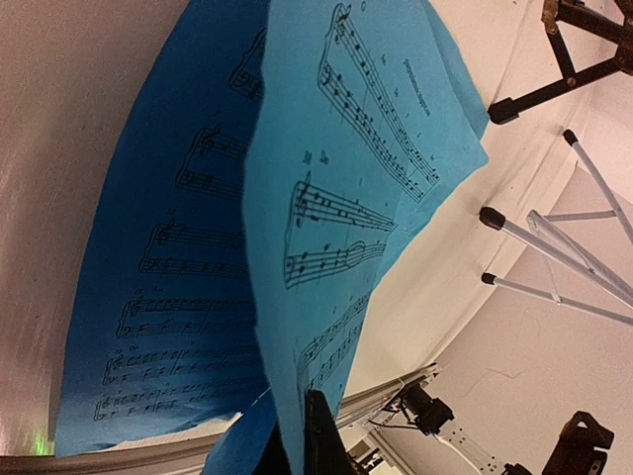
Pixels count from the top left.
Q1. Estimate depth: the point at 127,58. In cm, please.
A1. 7.2

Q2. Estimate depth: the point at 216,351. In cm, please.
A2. 17.4

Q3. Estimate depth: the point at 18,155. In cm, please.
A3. 6.6

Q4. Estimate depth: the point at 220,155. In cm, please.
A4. 10.7

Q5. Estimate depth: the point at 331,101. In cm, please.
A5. 10.8

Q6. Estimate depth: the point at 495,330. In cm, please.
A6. 84.5

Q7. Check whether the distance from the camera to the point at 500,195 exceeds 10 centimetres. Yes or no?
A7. Yes.

